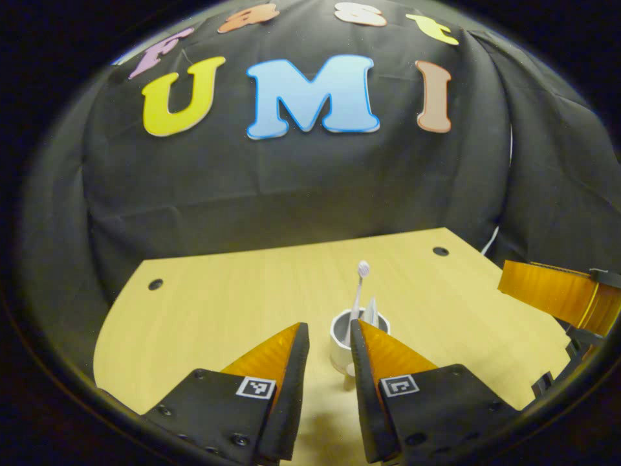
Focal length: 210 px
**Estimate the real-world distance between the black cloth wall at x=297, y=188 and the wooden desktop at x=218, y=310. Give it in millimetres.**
408 millimetres.

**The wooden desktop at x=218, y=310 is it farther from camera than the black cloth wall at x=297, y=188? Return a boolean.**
False

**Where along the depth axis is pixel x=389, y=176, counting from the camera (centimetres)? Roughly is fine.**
56 centimetres.

